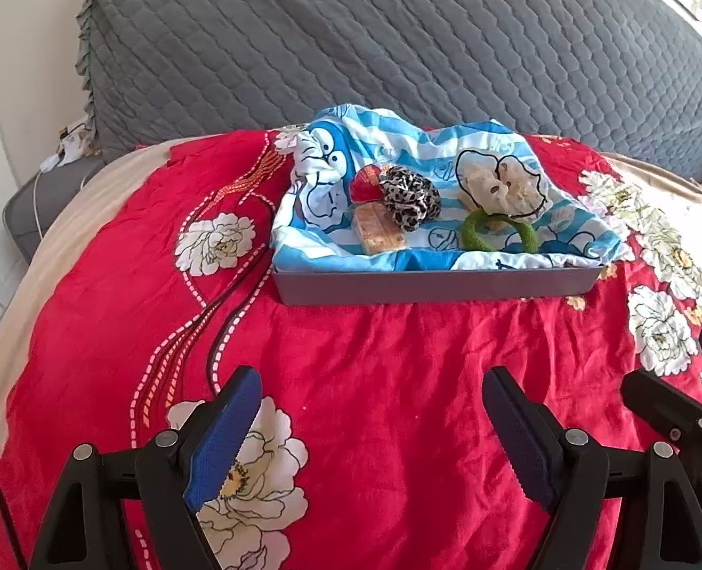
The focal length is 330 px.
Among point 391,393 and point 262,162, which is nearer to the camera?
point 391,393

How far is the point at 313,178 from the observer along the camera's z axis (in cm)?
30.9

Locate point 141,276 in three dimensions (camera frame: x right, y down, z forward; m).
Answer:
(-0.209, -0.007, 0.280)

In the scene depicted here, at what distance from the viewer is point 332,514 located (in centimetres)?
16.1

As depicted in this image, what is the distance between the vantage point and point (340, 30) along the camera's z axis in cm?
48.0

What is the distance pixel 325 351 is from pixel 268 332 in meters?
0.05

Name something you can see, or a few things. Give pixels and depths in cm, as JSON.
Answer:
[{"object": "grey tray", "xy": [434, 286], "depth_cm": 25.9}, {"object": "leopard scrunchie", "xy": [410, 196], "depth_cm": 26.3}, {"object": "blue striped cartoon cloth", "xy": [327, 172], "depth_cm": 31.9}, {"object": "yellow packet", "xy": [378, 236], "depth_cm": 28.6}, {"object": "grey quilted headboard cover", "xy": [380, 33], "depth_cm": 48.6}, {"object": "cream black-edged scrunchie", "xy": [500, 182], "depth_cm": 26.9}]

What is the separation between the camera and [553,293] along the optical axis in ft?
0.87

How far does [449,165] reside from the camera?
1.259ft

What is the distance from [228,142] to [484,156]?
0.39m

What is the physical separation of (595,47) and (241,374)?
2.977 feet

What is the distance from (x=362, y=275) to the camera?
251 millimetres

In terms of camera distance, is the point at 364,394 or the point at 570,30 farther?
the point at 570,30

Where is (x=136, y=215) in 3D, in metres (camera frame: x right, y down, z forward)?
(-0.268, -0.084, 0.339)

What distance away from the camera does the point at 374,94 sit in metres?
0.56

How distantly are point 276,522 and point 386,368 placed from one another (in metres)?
0.13

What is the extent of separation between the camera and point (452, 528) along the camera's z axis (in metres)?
0.15

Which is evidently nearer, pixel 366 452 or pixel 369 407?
pixel 366 452
